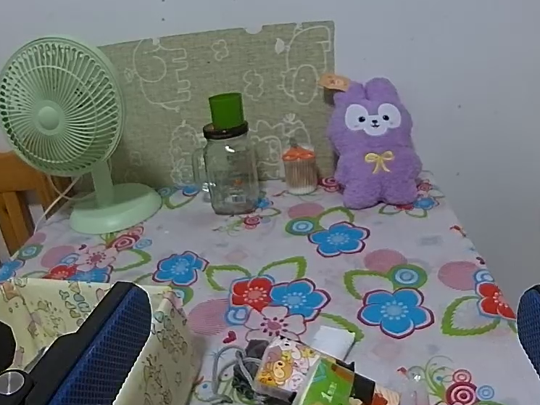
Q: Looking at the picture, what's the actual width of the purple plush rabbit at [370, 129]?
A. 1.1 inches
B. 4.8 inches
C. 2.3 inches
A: B
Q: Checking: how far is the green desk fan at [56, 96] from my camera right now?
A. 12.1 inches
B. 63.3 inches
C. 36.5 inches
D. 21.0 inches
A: D
